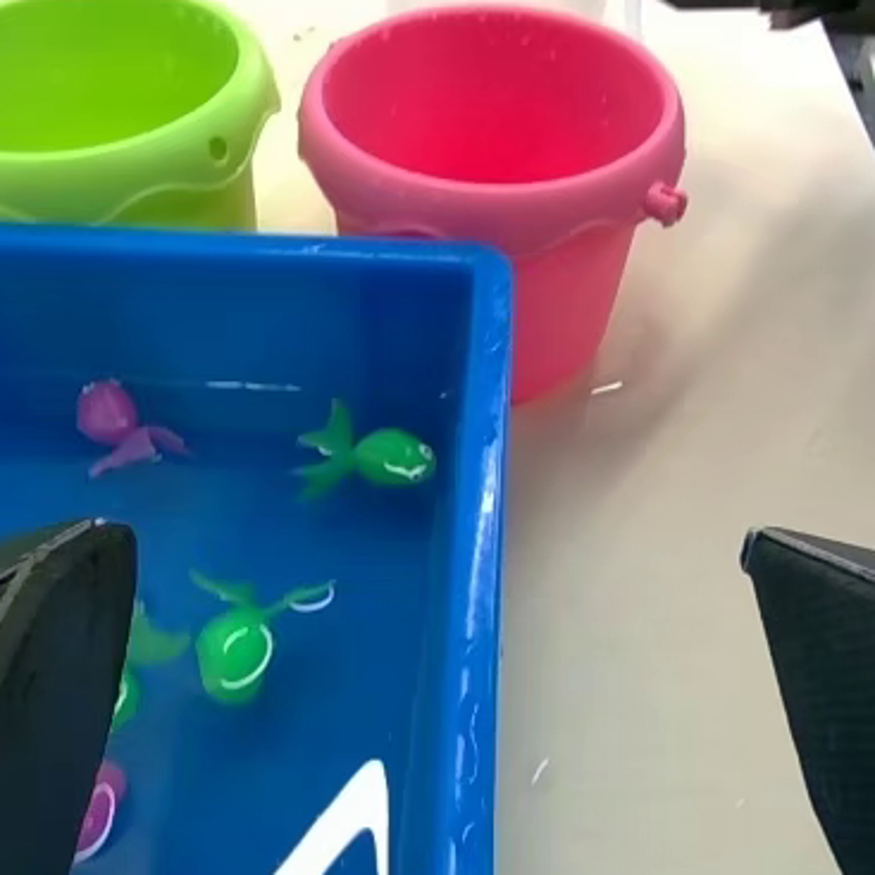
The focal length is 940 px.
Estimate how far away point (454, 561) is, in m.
0.190
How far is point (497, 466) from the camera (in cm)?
20.2
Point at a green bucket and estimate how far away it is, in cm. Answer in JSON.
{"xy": [75, 103], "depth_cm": 32.1}
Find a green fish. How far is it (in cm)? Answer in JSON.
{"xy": [387, 456], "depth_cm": 26.1}
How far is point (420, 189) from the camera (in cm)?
24.2
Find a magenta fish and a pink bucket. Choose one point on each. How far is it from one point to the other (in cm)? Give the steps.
Magenta fish: pixel (108, 408), depth ≈ 27.4 cm
Pink bucket: pixel (509, 127), depth ≈ 31.8 cm
Gap across the image ≈ 15.8 cm
Depth gap = 31.8 - 27.4 = 4.4 cm
Straight-line distance = √(gap across the image² + depth gap²) = √(15.8² + 4.4²) = 16.4 cm
